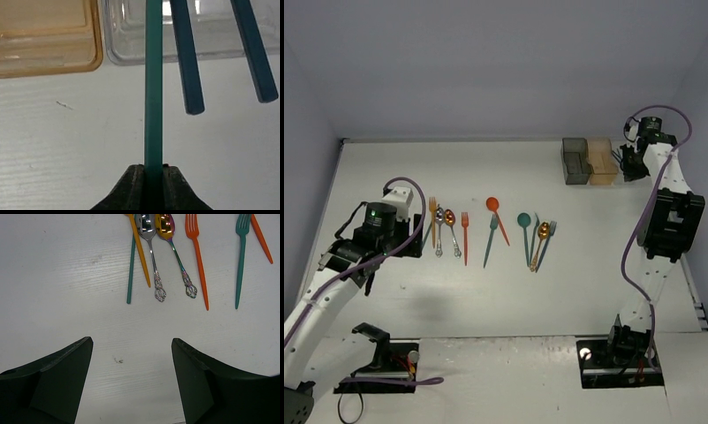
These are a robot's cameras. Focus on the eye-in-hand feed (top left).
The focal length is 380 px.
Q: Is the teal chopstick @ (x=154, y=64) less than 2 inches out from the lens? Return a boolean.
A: false
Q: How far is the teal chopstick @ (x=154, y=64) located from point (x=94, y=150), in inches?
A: approximately 4.3 inches
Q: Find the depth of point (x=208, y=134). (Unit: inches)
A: approximately 9.1 inches
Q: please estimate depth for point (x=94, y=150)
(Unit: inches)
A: approximately 9.1 inches
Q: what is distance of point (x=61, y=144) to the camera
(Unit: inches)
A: approximately 9.0 inches
